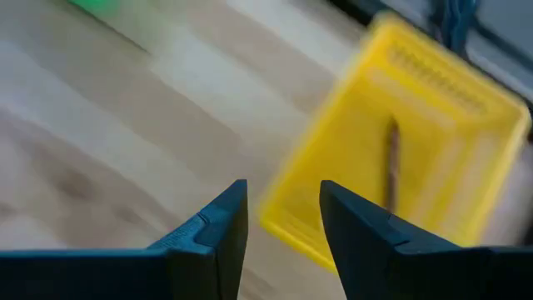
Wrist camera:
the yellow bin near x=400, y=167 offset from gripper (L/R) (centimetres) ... right 9.4
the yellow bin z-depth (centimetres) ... 21.0
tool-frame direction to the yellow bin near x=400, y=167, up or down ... down
